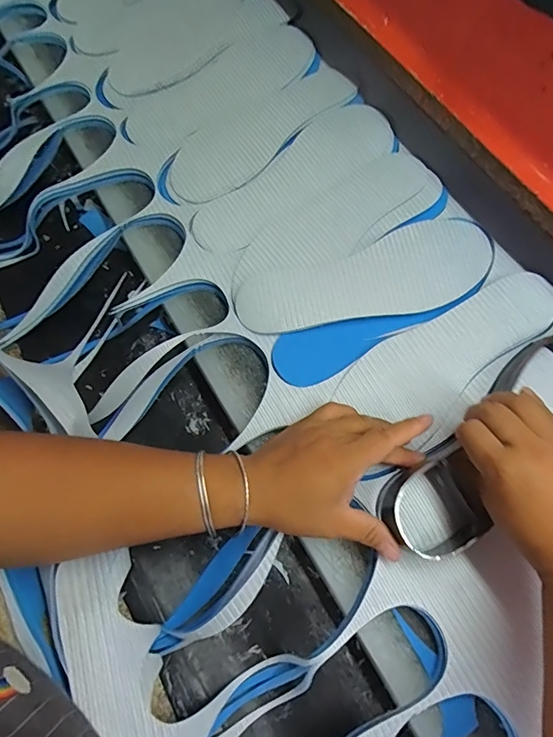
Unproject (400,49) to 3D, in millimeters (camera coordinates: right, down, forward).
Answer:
(126, -325, 443)

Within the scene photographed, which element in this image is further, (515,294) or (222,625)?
(515,294)

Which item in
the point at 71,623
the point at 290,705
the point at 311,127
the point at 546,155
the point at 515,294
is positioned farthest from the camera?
the point at 311,127

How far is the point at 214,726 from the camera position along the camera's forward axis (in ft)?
1.055

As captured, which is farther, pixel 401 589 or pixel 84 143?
pixel 84 143

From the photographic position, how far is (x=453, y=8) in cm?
39.0

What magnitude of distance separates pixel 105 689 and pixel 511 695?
0.923ft

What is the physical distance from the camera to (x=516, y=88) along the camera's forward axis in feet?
1.228

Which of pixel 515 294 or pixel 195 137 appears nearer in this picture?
pixel 515 294

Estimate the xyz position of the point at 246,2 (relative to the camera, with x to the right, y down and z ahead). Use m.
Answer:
(-0.039, -0.474, 0.563)

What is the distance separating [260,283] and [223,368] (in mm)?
89

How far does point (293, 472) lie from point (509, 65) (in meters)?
0.387

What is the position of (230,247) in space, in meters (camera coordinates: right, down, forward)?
(-0.046, -0.123, 0.441)

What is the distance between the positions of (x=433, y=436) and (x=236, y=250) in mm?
257

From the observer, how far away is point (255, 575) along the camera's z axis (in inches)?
12.72

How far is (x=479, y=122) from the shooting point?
408 millimetres

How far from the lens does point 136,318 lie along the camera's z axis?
440 mm

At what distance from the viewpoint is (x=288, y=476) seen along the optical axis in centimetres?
32.1

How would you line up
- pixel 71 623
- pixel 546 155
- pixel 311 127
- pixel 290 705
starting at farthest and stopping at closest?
1. pixel 311 127
2. pixel 546 155
3. pixel 290 705
4. pixel 71 623

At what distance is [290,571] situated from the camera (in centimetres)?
37.9

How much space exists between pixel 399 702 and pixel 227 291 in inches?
14.38

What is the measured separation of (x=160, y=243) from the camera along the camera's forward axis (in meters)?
0.478

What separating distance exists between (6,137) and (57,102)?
0.249 ft
